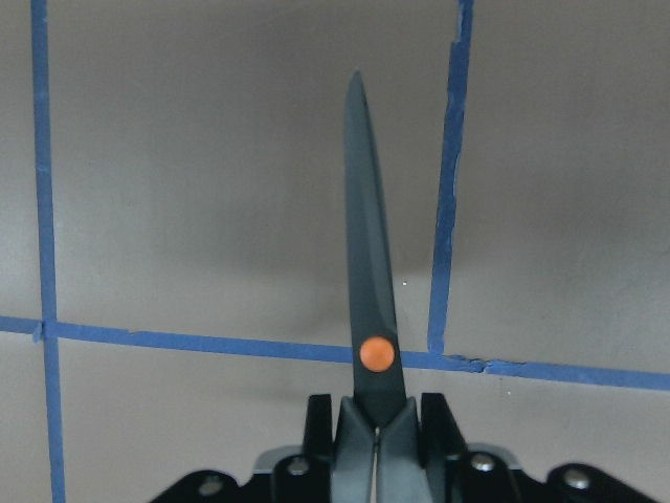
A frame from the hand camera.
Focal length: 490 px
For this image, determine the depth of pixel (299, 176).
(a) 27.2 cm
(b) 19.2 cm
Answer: a
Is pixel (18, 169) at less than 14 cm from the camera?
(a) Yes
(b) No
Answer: b
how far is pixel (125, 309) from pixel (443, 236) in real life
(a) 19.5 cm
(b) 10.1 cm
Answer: a
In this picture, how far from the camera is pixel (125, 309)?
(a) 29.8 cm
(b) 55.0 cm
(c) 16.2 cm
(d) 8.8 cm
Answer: a
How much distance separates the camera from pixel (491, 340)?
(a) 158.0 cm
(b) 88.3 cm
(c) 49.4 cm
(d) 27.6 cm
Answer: d
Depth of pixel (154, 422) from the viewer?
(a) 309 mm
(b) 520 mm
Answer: a
